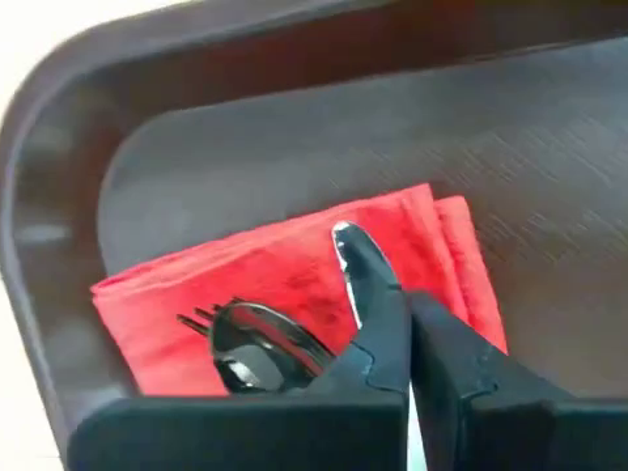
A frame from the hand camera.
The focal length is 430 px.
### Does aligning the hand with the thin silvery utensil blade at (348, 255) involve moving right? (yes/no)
No.

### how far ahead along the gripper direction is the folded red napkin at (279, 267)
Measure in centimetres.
The forward offset of the folded red napkin at (279, 267) from the gripper's fingertips along the gripper's axis is 0.9 cm.

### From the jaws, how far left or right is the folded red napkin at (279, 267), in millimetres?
The TCP must translate sideways to align with the folded red napkin at (279, 267), by 36 mm left.

